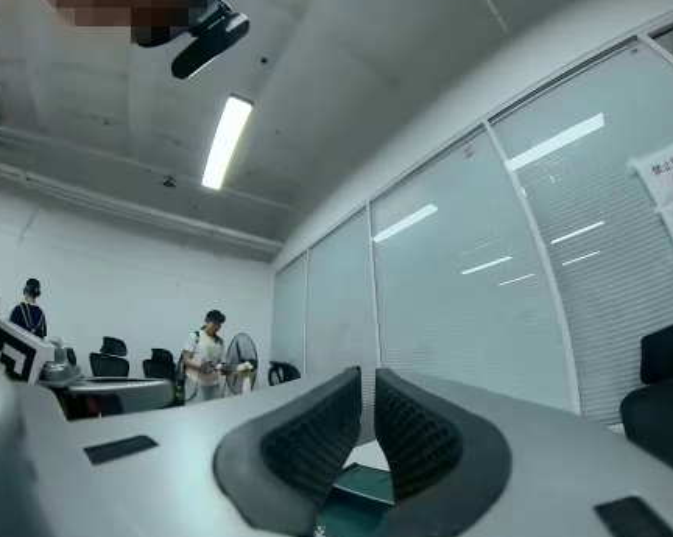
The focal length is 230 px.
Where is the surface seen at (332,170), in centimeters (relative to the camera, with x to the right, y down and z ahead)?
(-6.8, -127.8, 291.8)

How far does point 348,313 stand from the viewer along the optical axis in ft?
6.767

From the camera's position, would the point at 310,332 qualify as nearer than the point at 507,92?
No

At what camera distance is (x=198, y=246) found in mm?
3626

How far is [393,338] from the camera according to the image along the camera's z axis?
61.82 inches

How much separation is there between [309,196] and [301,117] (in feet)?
3.642

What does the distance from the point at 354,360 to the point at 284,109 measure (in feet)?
9.607

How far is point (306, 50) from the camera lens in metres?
1.890

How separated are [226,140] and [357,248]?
5.318ft

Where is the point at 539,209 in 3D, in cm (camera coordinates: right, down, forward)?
(99.5, -28.3, 88.6)

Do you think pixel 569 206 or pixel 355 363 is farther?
pixel 355 363

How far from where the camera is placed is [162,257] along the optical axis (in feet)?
10.832

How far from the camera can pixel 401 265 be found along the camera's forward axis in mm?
1636

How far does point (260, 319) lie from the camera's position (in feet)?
12.243

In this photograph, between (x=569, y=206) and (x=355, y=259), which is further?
(x=355, y=259)

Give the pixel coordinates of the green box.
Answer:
(360,484)

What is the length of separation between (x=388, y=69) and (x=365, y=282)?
7.546 ft

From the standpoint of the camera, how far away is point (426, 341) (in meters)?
1.342
